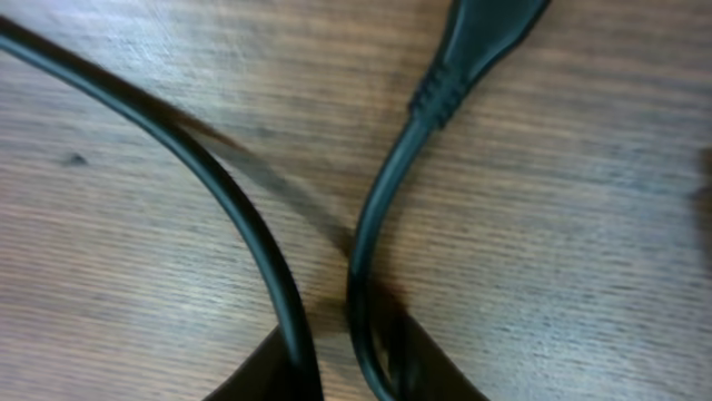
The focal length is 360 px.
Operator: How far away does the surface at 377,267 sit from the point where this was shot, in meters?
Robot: 0.091
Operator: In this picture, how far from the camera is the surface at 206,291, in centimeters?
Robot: 10.0
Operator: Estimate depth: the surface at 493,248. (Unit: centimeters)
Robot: 8.7
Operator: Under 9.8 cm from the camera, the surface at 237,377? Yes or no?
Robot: Yes
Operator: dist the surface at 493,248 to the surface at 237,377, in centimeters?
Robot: 6.2
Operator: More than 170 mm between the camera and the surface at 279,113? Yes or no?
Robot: No
